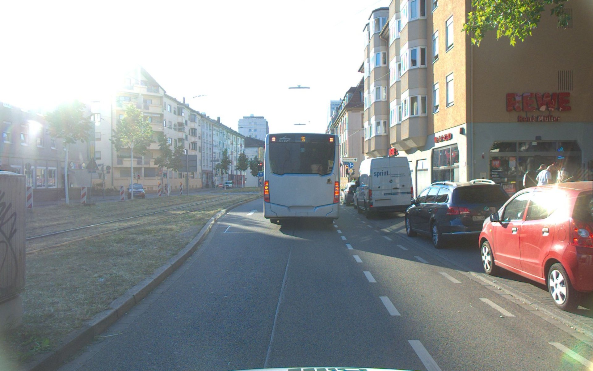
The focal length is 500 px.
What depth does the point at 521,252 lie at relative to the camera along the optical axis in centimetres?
720

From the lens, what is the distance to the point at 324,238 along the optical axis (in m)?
14.4

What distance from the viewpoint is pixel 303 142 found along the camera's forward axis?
16096mm

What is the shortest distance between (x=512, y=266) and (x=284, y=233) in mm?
8691

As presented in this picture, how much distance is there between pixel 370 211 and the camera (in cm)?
2178

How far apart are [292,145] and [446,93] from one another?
13.4 m

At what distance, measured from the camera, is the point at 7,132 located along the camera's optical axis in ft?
130

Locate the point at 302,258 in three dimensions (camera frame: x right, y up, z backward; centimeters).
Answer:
(2, -151, -1043)

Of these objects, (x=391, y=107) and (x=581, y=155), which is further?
(x=391, y=107)

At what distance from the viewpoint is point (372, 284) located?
7.78m

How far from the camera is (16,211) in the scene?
14.8 feet

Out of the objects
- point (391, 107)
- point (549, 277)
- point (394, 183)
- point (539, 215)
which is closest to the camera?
point (549, 277)

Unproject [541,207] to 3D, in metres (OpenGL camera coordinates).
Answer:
(3.29, -0.32, -6.84)

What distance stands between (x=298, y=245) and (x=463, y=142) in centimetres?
1418

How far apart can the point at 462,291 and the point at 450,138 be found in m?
19.6

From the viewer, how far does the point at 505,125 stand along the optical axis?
77.0 ft

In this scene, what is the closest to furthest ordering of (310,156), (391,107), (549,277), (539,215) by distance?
1. (549,277)
2. (539,215)
3. (310,156)
4. (391,107)

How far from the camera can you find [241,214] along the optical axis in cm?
2429

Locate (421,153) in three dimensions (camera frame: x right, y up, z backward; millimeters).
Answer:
(7585, 1758, -31595)

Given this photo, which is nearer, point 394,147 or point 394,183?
point 394,183

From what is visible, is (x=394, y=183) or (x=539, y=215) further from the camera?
(x=394, y=183)

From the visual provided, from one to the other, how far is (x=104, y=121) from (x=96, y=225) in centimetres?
6340

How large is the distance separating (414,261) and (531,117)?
53.7 ft
